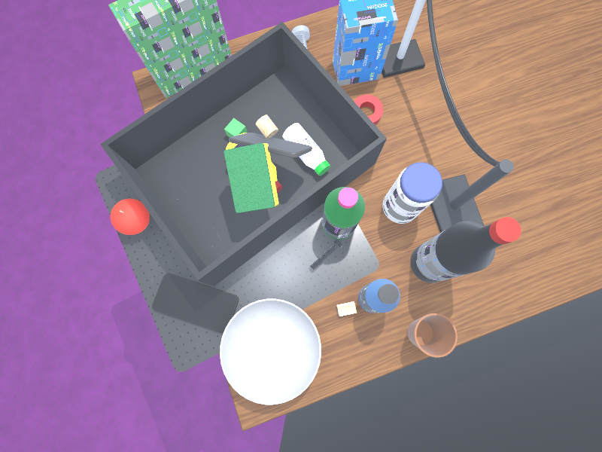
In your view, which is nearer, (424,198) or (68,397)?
(424,198)

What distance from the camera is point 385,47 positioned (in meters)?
0.749

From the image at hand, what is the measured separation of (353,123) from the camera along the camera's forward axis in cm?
74.8

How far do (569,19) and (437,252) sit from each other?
0.684 metres

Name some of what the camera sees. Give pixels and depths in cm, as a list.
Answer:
- bottle (379, 296): 60.7 cm
- bowl (270, 351): 72.8 cm
- phone (195, 302): 74.4 cm

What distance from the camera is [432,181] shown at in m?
0.641

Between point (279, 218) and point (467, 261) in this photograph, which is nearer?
point (467, 261)

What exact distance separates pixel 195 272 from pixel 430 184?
1.327ft

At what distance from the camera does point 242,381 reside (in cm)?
69.8

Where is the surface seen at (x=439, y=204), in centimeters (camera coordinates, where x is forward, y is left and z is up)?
(77.6, -27.0, 4.2)

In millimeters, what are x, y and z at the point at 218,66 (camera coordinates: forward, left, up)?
(728, 150, 290)

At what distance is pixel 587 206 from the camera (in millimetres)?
788

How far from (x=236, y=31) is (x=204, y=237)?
57.62 inches

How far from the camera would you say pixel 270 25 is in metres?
1.896

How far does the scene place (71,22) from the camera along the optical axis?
6.259ft

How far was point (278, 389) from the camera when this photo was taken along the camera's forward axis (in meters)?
0.699

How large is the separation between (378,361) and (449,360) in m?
0.718
